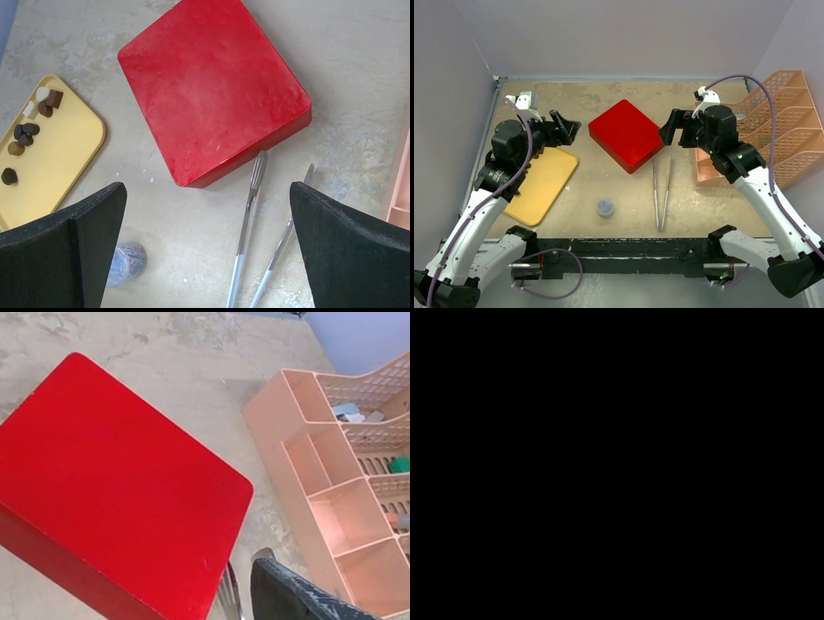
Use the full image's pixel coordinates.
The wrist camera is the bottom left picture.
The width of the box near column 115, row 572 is 24.2cm.
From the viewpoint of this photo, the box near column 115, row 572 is 41.0cm away.
